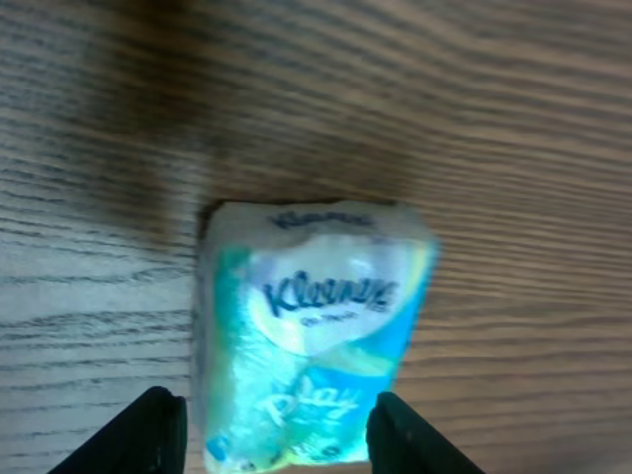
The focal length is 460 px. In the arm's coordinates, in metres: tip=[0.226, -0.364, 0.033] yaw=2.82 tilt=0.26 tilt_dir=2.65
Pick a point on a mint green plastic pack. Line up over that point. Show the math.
Mint green plastic pack: pixel (314, 269)
Going straight down, the gripper lands at: (258, 381)
Offset right in the picture ≈ 0.012 m
Offset up in the picture ≈ 0.027 m
Picture right, in the arm's axes = (cos(yaw), sin(yaw)) = (cos(2.82), sin(2.82)) = (-0.949, 0.316)
Picture up, in the arm's axes = (-sin(yaw), cos(yaw)) = (-0.316, -0.949)
Move = offset right · picture right + offset up · picture up = 0.012 · (-0.949, 0.316) + 0.027 · (-0.316, -0.949) = (-0.020, -0.022) m
Target = tip + move = (0.226, -0.364) + (-0.020, -0.022) = (0.206, -0.386) m
Length of the move = √((-0.020)² + (-0.022)²) = 0.030 m
Already lined up (within 0.02 m)? 0.030 ≥ 0.02, so no
